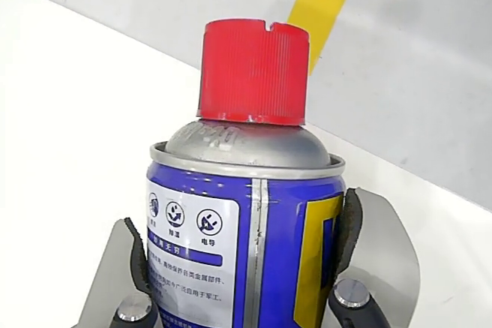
- I'm about to grab the red ribbed cap at [254, 67]. How wide is it?
- 0.030 meters
- Checking: how far is the red ribbed cap at [254, 67] from my camera right now?
- 0.097 meters
- What's the camera's distance to the spray can at [244, 194]?
- 0.091 meters
